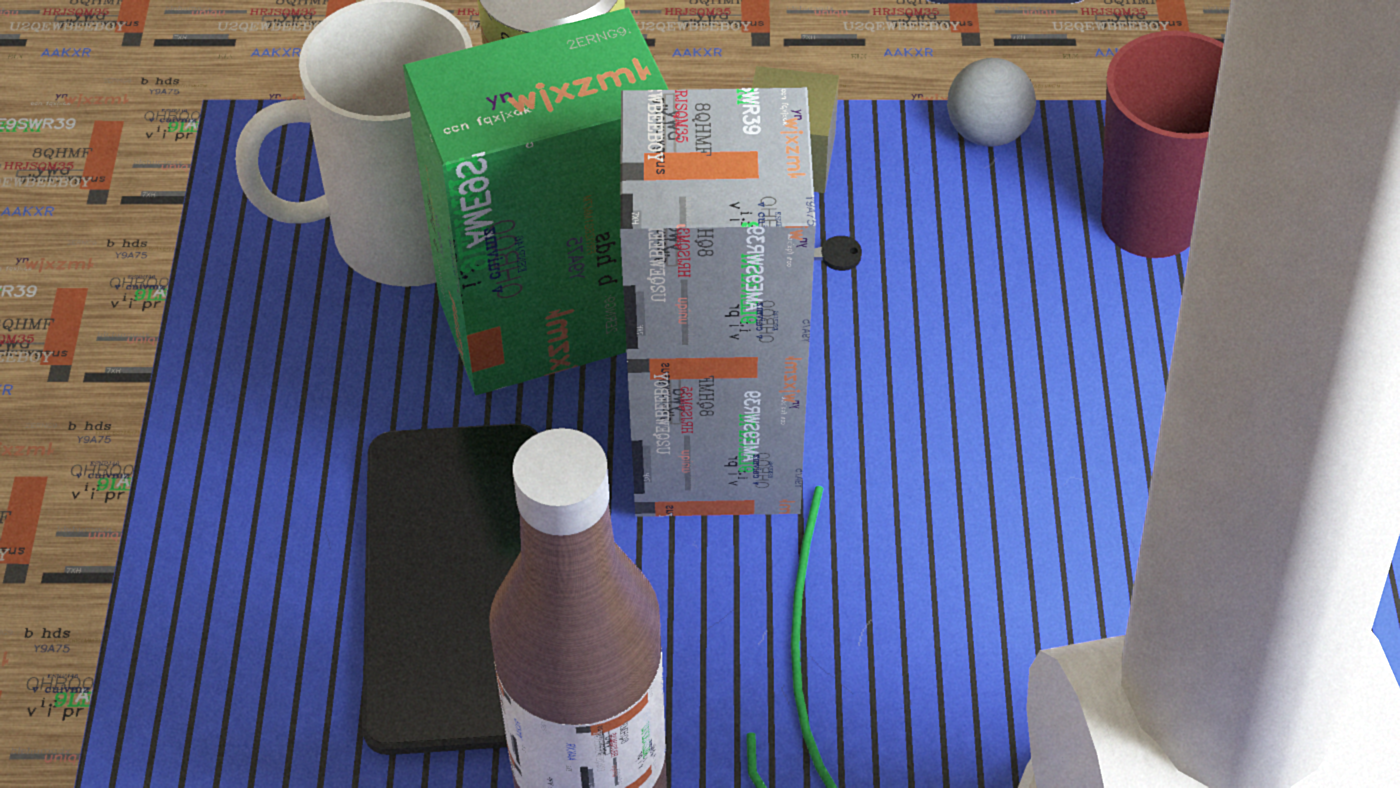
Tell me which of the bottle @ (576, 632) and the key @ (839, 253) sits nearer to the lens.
The bottle.
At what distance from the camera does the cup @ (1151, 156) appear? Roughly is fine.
101 cm.
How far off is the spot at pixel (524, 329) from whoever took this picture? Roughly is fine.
101 cm.
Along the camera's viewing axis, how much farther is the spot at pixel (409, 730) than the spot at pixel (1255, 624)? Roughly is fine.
22 cm.
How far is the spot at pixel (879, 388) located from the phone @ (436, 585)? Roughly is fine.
22 cm.
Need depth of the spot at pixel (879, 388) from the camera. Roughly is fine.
103 cm.
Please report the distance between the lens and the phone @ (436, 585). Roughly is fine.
96 cm.
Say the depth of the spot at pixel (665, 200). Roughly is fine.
84 cm.
